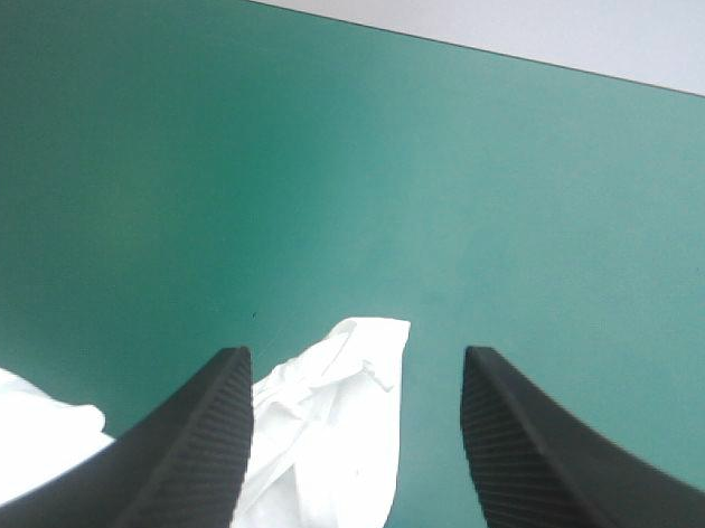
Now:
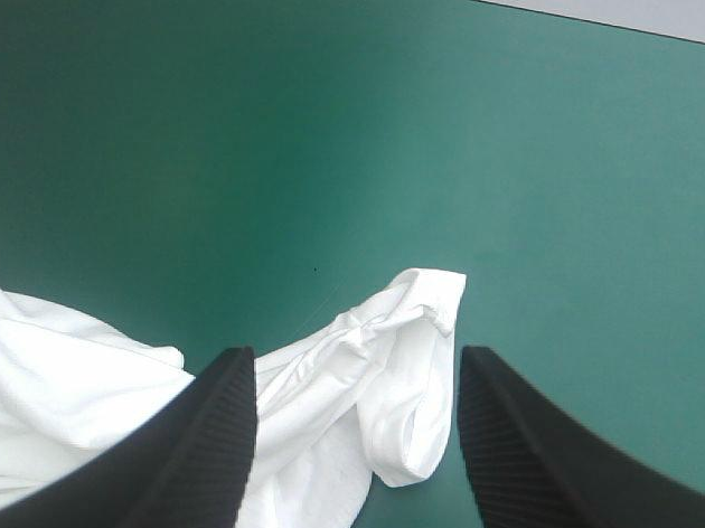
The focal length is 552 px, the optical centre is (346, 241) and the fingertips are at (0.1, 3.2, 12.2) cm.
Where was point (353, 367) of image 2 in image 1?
[288, 427]
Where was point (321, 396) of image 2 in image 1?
[257, 458]
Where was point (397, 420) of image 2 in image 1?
[337, 484]
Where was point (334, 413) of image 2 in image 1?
[270, 474]
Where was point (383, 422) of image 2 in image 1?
[321, 486]
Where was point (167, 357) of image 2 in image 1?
[88, 416]
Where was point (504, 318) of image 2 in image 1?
[450, 367]
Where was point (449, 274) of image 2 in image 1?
[391, 322]
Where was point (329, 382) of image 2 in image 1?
[264, 443]
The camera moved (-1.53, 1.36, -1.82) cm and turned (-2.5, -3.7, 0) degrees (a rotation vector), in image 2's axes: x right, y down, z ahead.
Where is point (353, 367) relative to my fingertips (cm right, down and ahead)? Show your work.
Match in image 1: (288, 427)
Lens distortion: small
With the camera's turn undone = (288, 427) rotated by (2.5, 3.7, 0) degrees = (324, 400)
Shift in y = 400 − 367 = 33 px
Pixels from centre = 400 − 241 = 159 px
Depth = (focal length × move down − pixels from centre × move ahead) ÷ shift = (552 × 1.36 − 159 × (-1.82)) ÷ 33 = (750.72 − (-289.38)) ÷ 33 = 1040.1 ÷ 33 = 31.5 cm
Right of the camera = (x − centre x) × depth ÷ focal length = (353 − 346) × 31.5 ÷ 552 = 0.4 cm
Down from the camera = (y − centre y) × depth ÷ focal length = (367 − 241) × 31.5 ÷ 552 = 7.2 cm
Offset = (right, down, depth) − fingertips = (0.4, 7.2, 31.5) − (0.1, 3.2, 12.2) = (0.3, 4.0, 19.3) cm
Would the fingertips close on that exact spot? no
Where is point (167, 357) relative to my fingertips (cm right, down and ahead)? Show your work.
Match in image 1: (88, 416)
Lens distortion: small
With the camera's turn undone = (88, 416) rotated by (2.5, 3.7, 0) degrees = (133, 385)
Shift in x = 133 − 167 = -34 px
Pixels from centre = 133 − 346 = -213 px
Depth = (focal length × move right − pixels from centre × move ahead) ÷ shift = (552 × (-1.53) − (-213) × (-1.82)) ÷ (-34) = (-844.56 − 387.66) ÷ (-34) = -1232.22 ÷ (-34) = 36.2 cm
Right of the camera = (x − centre x) × depth ÷ focal length = (167 − 346) × 36.2 ÷ 552 = -11.7 cm
Down from the camera = (y − centre y) × depth ÷ focal length = (357 − 241) × 36.2 ÷ 552 = 7.6 cm
Offset = (right, down, depth) − fingertips = (-11.7, 7.6, 36.2) − (0.1, 3.2, 12.2) = (-11.8, 4.4, 24.0) cm
Would the fingertips close on that exact spot? no
